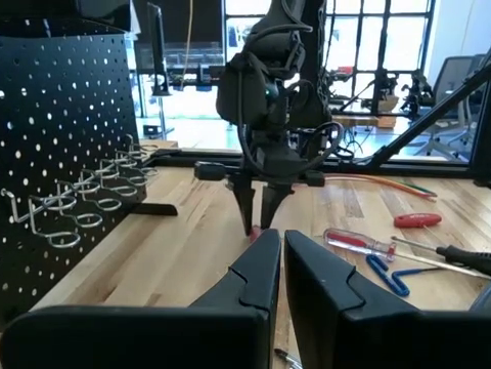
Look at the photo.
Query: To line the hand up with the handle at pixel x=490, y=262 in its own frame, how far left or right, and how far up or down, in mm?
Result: Go 284 millimeters right and 167 millimeters down.
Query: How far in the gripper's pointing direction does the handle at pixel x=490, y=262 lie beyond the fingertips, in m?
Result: Around 0.253 meters forward.
